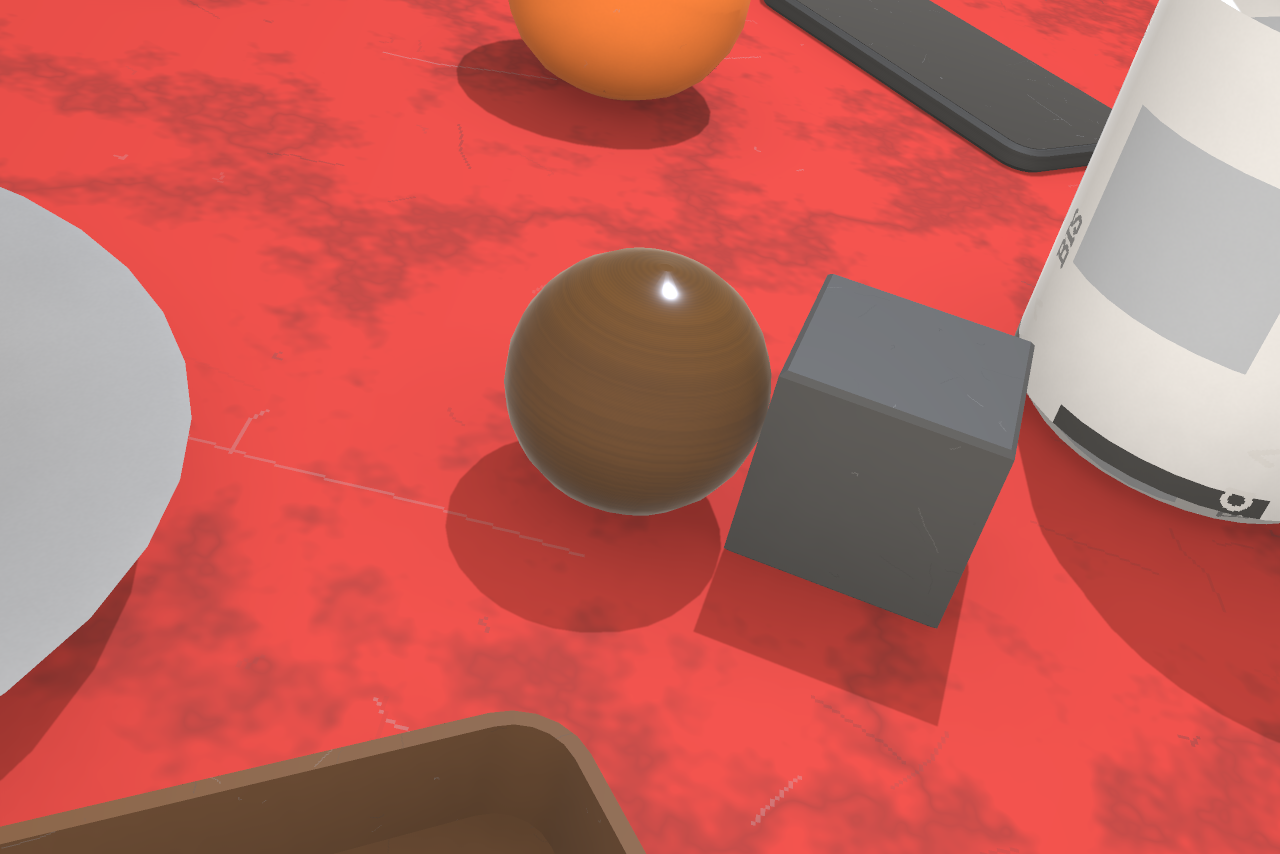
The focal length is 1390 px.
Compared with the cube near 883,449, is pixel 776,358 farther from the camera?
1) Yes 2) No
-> 1) Yes
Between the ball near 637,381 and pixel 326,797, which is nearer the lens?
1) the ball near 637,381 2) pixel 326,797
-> 2) pixel 326,797
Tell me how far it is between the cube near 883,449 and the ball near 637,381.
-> 5 cm
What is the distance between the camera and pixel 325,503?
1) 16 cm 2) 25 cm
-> 2) 25 cm
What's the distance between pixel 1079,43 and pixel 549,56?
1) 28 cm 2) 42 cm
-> 1) 28 cm
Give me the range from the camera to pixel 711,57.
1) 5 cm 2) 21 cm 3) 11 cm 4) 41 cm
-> 4) 41 cm
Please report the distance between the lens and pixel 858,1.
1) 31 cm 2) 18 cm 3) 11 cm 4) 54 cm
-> 4) 54 cm
